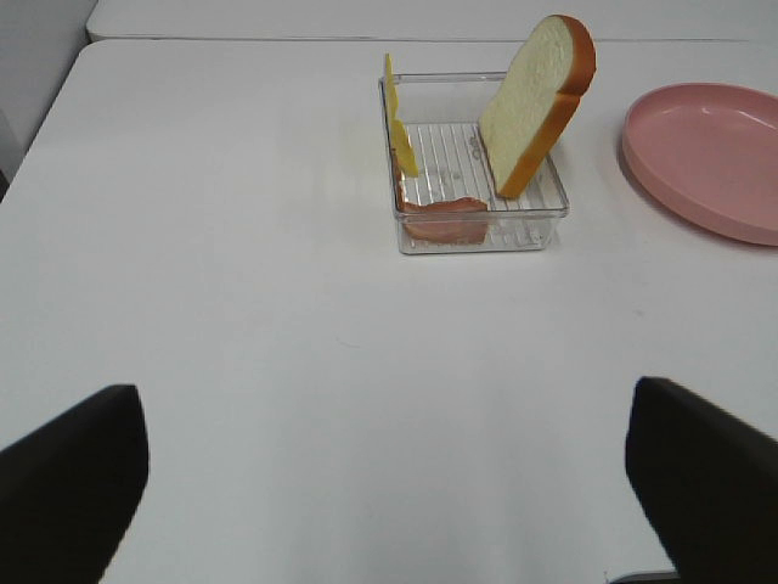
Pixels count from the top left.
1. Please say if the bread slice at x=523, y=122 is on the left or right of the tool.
right
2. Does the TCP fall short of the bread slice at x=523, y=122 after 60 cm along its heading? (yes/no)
no
